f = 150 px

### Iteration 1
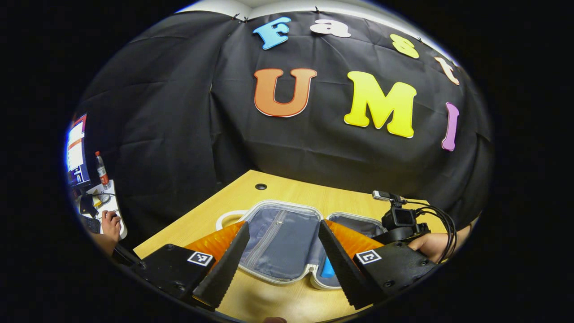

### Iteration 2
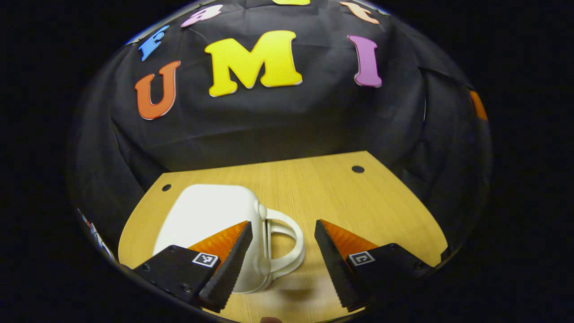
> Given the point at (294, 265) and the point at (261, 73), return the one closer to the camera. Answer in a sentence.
Of the point at (261, 73) and the point at (294, 265), the one nearer the lens is the point at (294, 265).
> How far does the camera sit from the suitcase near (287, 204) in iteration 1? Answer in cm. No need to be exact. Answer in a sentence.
From the lens, the suitcase near (287, 204) in iteration 1 is about 39 centimetres away.
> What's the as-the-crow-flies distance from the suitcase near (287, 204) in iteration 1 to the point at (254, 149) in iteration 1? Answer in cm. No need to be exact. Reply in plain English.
Straight-line distance, the suitcase near (287, 204) in iteration 1 to the point at (254, 149) in iteration 1: 39 centimetres.
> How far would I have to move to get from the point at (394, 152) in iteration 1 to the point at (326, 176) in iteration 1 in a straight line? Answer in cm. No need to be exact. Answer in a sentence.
As the crow flies, the point at (394, 152) in iteration 1 to the point at (326, 176) in iteration 1 is 34 centimetres.
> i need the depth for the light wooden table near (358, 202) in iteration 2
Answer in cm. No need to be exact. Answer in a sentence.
Along the camera's viewing axis, the light wooden table near (358, 202) in iteration 2 is 37 centimetres out.
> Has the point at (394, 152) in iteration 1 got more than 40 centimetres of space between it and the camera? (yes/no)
yes
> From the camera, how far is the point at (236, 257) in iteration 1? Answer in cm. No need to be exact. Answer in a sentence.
The distance from the camera to the point at (236, 257) in iteration 1 is 9 centimetres.
